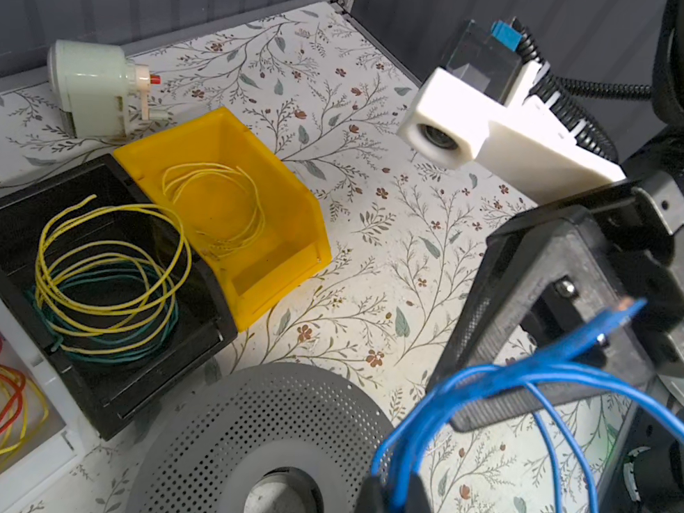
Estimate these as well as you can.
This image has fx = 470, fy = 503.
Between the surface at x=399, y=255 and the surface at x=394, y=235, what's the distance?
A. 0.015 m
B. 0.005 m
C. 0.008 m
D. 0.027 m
D. 0.027 m
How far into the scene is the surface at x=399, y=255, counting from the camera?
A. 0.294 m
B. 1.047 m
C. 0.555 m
C. 0.555 m
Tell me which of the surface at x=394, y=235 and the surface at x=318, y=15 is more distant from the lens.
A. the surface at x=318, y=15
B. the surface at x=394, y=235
A. the surface at x=318, y=15
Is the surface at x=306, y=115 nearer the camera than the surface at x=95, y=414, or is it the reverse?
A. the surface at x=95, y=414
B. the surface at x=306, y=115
A. the surface at x=95, y=414
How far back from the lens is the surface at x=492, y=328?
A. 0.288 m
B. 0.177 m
B. 0.177 m
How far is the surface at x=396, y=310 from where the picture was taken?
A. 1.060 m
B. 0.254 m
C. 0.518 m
C. 0.518 m
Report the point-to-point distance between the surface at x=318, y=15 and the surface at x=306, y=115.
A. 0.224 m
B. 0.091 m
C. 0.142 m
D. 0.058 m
A. 0.224 m
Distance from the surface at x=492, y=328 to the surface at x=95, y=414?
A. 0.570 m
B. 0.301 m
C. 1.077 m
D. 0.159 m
B. 0.301 m
